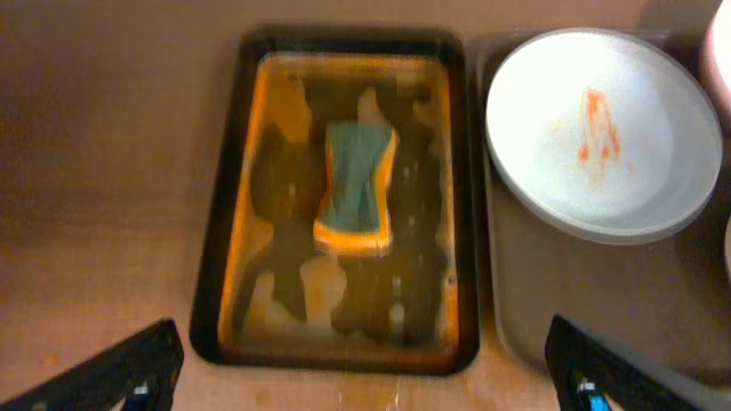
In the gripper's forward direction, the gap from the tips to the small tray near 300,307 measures 14.6 cm.
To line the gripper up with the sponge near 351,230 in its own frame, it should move 1.1 cm left and 6.7 cm down.
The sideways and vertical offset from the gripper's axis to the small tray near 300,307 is 4.8 cm left and 11.8 cm down.
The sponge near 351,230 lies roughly 18.6 cm from the fingertips.
